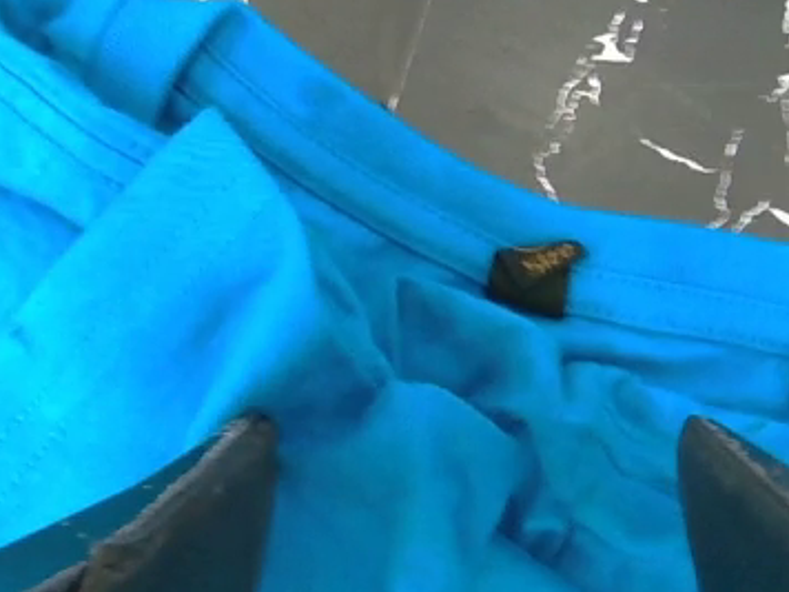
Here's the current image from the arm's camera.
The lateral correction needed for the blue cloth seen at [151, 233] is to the left.
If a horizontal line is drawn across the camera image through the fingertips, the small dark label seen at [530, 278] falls above it.
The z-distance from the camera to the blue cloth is 138 mm.
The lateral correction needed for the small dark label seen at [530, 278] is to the right.
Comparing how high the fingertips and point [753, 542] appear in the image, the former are higher.
